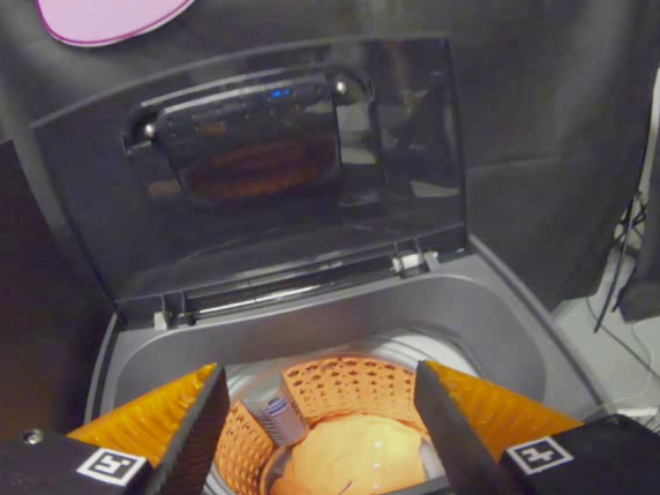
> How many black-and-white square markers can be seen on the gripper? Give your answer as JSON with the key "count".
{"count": 2}
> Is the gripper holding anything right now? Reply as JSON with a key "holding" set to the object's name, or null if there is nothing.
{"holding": null}
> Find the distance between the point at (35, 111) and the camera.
I'd estimate 39.6 cm.
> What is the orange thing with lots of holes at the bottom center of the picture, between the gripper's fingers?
A perforated orange basket
